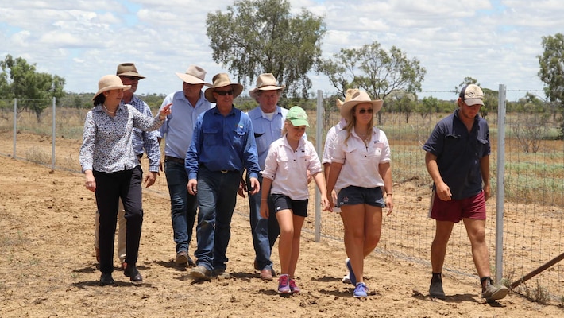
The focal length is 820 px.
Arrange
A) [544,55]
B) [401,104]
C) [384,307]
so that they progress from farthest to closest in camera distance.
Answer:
[544,55], [401,104], [384,307]

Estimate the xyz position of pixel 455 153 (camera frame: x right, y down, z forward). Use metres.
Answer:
(1.54, -0.05, 7.23)

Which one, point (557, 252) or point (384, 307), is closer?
point (384, 307)

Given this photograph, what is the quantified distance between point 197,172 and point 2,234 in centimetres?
386

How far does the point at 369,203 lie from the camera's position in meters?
7.22

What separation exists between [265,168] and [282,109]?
1.25 metres

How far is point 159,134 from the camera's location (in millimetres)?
8452

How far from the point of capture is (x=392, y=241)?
1073 cm

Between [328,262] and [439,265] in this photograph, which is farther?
[328,262]

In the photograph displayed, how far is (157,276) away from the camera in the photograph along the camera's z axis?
8.11 metres

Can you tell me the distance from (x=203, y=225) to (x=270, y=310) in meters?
1.30

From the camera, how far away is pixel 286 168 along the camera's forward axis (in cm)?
729

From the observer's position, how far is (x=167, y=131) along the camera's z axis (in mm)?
8411

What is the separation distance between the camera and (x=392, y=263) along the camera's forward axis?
9.26 meters

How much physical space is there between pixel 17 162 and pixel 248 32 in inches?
1141

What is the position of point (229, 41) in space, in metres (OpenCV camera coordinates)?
(-3.17, -7.14, 49.96)

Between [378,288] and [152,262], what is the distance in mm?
2535

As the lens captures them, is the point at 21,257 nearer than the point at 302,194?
No

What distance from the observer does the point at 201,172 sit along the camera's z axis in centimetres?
778

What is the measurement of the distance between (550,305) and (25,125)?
21133mm

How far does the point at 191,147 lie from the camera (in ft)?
25.5

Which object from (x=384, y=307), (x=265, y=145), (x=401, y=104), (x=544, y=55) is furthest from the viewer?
(x=544, y=55)

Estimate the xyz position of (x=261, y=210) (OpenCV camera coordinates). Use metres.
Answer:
(-0.18, 0.46, 7.34)
